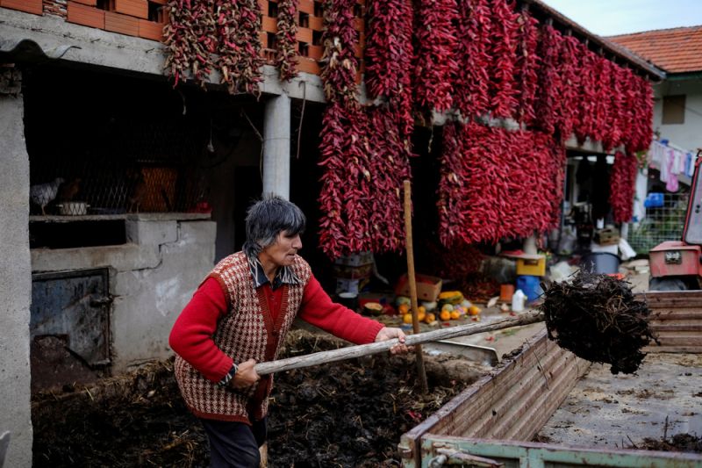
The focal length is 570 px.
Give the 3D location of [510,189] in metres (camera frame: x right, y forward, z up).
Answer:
(2.59, 9.34, 0.73)

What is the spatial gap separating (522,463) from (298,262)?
164cm

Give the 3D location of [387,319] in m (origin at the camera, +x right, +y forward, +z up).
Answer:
(0.55, 8.70, -1.29)

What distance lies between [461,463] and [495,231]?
7.06 metres

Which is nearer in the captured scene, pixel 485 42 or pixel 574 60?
pixel 485 42

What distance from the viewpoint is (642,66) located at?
1354 centimetres

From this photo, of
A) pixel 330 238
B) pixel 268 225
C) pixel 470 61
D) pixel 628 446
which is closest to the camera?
pixel 268 225

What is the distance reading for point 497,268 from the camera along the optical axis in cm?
1113

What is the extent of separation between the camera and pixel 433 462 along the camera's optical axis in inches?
89.8

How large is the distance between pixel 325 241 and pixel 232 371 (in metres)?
3.91

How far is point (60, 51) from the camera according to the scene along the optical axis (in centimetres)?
391

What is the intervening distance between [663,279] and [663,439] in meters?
3.76

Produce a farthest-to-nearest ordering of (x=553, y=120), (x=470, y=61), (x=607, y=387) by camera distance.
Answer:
(x=553, y=120) > (x=470, y=61) > (x=607, y=387)

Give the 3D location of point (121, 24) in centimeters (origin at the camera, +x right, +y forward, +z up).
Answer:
(-191, 478, 174)

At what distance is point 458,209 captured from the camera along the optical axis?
27.5 feet

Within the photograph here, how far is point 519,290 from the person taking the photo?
976cm

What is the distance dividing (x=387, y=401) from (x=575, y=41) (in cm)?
826

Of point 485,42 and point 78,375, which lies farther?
point 485,42

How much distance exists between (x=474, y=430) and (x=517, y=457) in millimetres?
644

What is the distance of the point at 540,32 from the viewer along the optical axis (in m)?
9.91

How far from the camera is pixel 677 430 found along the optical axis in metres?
3.89

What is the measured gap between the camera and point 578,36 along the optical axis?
11.4 meters

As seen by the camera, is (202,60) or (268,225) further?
(202,60)
